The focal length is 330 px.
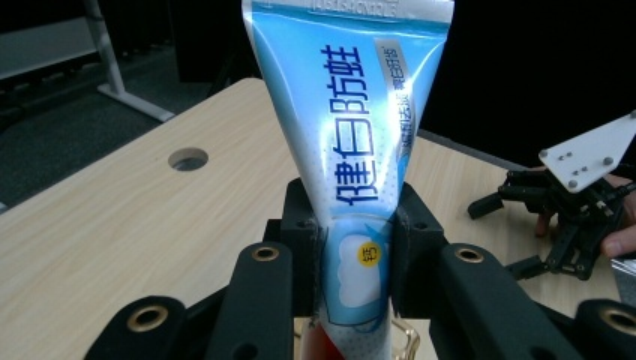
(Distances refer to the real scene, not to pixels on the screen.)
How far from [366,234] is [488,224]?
1.270 ft

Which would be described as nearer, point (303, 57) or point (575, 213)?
point (303, 57)

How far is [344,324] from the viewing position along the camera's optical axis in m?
0.084

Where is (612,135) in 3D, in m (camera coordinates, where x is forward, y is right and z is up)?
(0.287, 0.262, 0.040)

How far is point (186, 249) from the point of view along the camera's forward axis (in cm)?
32.5

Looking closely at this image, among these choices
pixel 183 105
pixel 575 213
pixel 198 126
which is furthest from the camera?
pixel 183 105

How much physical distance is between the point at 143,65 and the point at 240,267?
228.5 cm

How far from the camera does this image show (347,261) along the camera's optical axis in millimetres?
82

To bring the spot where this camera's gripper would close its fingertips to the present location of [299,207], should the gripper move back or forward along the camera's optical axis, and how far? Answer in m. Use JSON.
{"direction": "back", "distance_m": 0.029}

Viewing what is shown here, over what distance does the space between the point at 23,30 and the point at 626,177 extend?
1885 mm

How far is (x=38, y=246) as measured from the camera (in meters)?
0.307

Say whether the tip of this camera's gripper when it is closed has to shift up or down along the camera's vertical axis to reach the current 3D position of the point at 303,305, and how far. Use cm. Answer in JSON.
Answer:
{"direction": "down", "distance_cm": 2.4}

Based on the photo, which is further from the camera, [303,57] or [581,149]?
[581,149]

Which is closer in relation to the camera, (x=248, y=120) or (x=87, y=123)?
(x=248, y=120)

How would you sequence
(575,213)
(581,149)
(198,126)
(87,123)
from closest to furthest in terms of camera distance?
(581,149) → (575,213) → (198,126) → (87,123)

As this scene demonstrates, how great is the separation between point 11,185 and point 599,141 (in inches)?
65.39

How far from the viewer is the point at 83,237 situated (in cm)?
32.1

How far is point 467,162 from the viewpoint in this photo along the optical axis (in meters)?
0.499

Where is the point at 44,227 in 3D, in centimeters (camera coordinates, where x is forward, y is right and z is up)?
(32.3, -27.4, -4.7)

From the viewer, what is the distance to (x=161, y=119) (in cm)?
154.8

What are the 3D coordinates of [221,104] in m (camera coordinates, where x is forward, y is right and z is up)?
(0.530, -0.158, 0.124)

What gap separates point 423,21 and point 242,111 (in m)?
0.463

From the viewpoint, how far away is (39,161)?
1.298 meters

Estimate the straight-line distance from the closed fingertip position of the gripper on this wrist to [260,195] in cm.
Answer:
29.0

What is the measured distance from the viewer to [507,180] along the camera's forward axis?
0.396 metres

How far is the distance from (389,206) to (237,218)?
30.1 centimetres

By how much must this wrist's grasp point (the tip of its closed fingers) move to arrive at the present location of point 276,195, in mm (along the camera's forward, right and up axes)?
(282, -60, -11)
